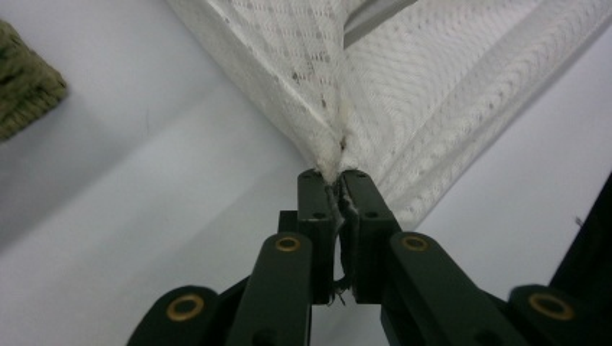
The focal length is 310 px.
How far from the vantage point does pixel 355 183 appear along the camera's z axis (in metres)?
0.09

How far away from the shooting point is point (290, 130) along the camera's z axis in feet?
0.37

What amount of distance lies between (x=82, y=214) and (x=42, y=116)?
0.159 ft

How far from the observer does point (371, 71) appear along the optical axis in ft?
0.48

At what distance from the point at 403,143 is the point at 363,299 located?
0.07 metres

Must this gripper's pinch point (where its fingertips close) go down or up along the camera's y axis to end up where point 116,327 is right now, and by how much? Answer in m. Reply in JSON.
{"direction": "down", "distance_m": 0.046}

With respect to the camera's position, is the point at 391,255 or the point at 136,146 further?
the point at 136,146

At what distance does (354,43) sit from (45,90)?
0.14 metres

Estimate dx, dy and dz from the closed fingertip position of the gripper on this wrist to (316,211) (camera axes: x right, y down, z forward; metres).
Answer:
(-0.007, 0.002, -0.034)

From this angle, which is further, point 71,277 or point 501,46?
point 501,46

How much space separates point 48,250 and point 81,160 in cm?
3.6

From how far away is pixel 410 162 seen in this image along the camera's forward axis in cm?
12.3

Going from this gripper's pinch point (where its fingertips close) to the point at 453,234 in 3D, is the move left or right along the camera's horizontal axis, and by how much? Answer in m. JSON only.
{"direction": "right", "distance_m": 0.051}

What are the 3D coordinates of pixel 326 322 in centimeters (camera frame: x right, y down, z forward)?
(0.7, 5.4, 11.3)

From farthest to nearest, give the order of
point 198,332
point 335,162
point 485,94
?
point 485,94, point 335,162, point 198,332

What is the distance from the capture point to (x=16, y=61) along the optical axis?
0.11 meters

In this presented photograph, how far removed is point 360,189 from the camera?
89mm

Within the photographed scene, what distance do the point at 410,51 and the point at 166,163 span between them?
0.13m

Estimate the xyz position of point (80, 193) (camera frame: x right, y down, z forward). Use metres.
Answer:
(-0.089, 0.008, 0.122)

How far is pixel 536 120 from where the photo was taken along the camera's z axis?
6.06 inches

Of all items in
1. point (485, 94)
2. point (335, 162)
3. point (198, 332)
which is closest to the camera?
point (198, 332)

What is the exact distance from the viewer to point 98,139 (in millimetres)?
131

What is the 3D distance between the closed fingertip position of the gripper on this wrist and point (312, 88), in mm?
41

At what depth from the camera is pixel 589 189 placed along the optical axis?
14.2 centimetres

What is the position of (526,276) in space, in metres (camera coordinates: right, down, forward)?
(0.088, 0.041, 0.125)

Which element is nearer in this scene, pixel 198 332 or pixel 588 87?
pixel 198 332

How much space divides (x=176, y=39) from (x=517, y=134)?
6.77 inches
